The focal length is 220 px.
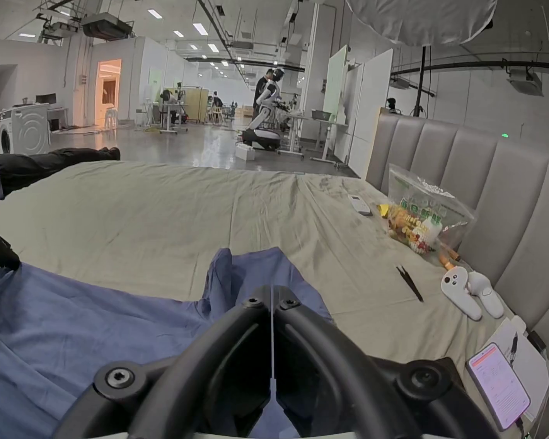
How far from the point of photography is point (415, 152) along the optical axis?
2.152 ft

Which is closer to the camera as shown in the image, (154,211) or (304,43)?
(154,211)

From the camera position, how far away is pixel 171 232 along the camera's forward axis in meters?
0.46

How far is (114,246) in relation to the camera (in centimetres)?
37.1

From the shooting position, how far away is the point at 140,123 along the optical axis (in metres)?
5.33

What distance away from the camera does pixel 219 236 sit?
0.47m

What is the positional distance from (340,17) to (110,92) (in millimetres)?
7384

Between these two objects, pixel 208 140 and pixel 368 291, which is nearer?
pixel 368 291

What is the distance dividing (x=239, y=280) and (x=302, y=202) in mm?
408

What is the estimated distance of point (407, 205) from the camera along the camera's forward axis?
46.8 cm

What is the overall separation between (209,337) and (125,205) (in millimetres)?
610

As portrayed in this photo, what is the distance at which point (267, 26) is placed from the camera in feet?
17.45

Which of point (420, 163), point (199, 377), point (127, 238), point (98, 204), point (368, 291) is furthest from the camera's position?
point (420, 163)

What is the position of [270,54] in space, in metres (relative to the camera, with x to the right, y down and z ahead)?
(-0.122, -5.551, 6.017)

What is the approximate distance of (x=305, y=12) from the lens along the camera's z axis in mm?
4507

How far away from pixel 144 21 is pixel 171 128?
14.137 ft

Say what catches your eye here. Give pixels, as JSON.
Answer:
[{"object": "blue shirt", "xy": [84, 322]}]

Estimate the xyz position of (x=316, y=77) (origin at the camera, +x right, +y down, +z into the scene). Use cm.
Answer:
(108.6, -361.3, 476.4)
